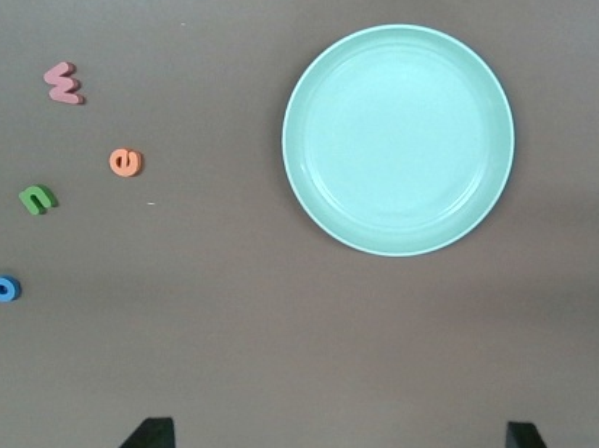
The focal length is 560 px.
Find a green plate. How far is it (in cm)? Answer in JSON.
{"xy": [398, 141], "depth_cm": 49.9}
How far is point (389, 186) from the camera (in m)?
0.510
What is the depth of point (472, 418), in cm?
57.8
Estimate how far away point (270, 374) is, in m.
0.567
